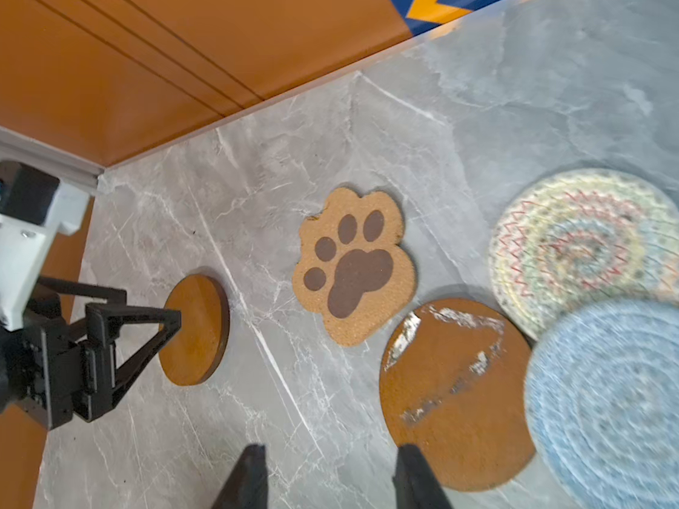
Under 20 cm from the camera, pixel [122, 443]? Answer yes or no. No.
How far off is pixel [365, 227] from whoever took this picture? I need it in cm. Around 33.7 cm.
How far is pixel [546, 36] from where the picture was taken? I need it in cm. Around 28.8 cm.
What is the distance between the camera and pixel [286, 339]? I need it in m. Around 0.371 m.
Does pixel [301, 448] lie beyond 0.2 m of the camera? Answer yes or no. Yes.
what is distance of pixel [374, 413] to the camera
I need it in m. Around 0.309 m.
